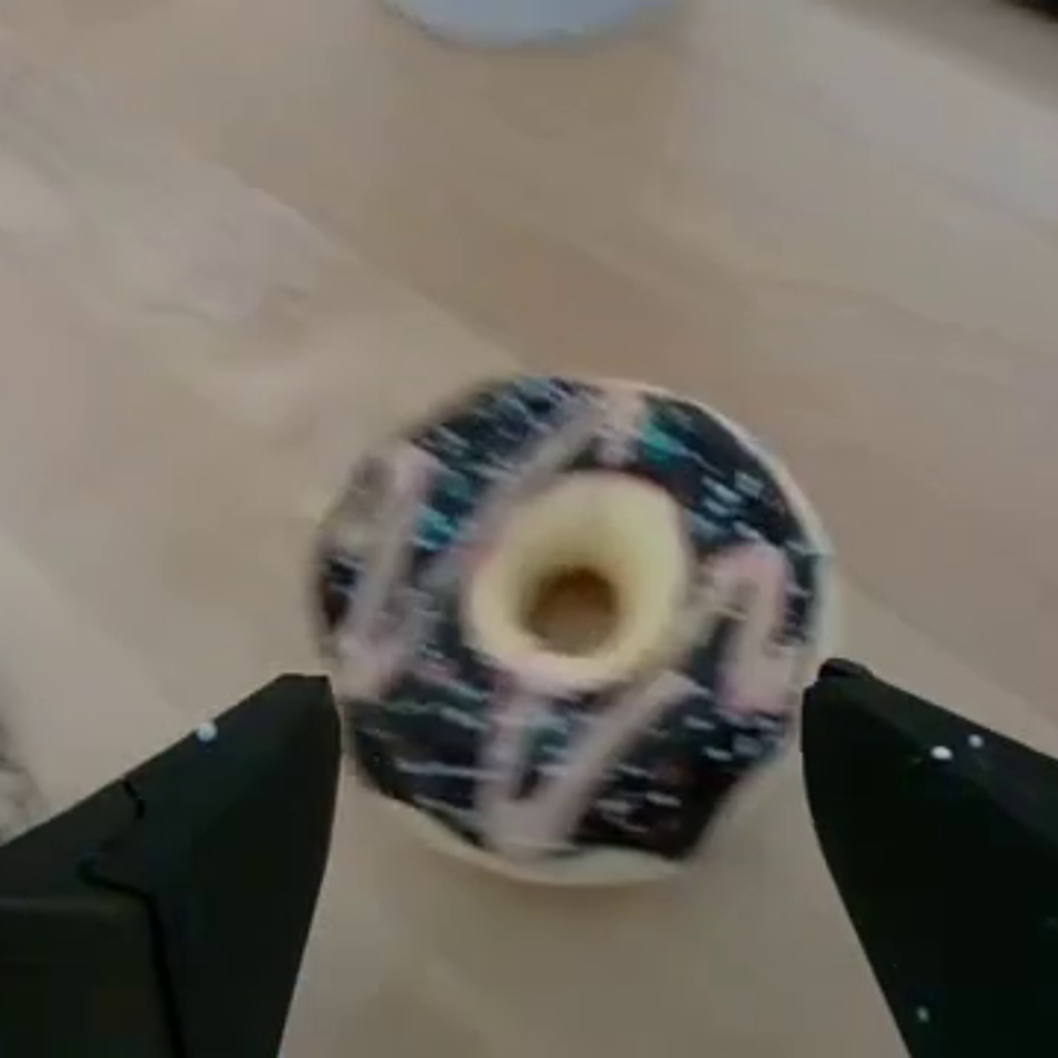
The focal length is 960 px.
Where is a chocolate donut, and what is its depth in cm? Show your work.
Location: (562, 753)
Edge pixels: (321, 628), (827, 628)
Apparent size = 827 - 321 = 506 px
Physical size ≈ 7.4 cm
Distance = focal length · physical size / apparent size = 960 · 7.4 / 506 = 14.0 cm
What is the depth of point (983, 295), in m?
0.193
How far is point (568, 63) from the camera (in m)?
0.233
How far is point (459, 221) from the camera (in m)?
0.213
